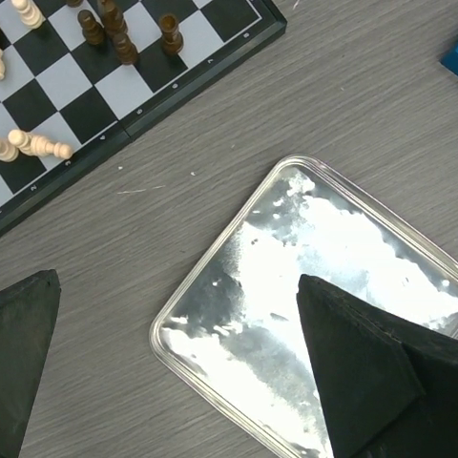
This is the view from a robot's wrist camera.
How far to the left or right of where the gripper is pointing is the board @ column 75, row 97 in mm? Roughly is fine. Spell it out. Left seventy-six millimetres
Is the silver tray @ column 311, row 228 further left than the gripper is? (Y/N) N
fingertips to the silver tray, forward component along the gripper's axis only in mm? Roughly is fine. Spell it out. One hundred sixteen millimetres
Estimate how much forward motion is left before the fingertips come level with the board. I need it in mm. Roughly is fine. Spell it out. One hundred eighty-nine millimetres
